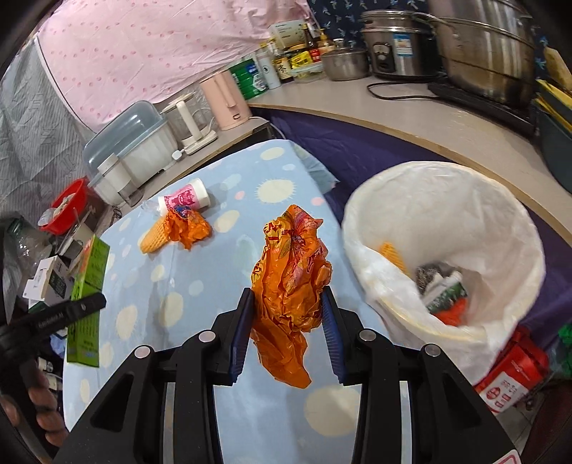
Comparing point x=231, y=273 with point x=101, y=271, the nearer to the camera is point x=101, y=271.
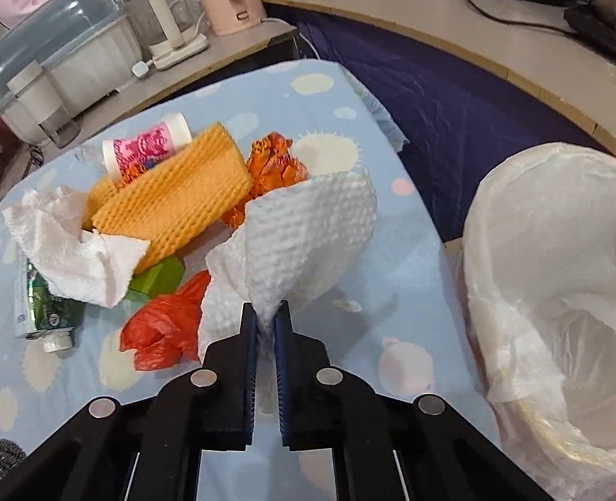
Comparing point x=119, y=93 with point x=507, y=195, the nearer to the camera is point x=507, y=195.
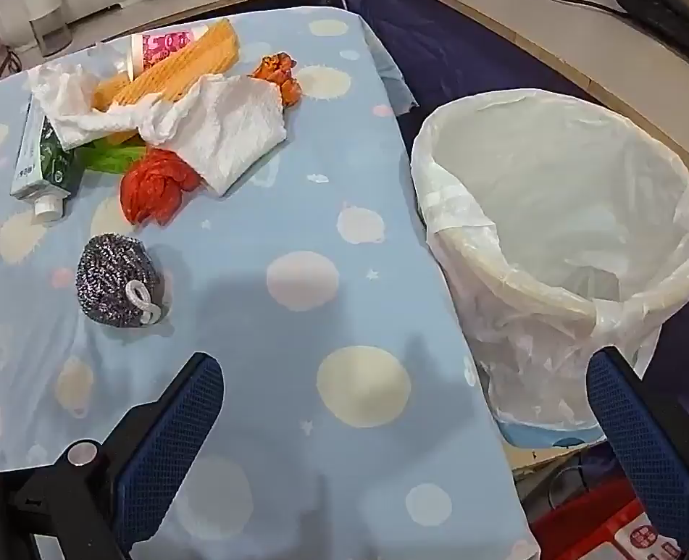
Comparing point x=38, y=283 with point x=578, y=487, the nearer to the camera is point x=38, y=283.
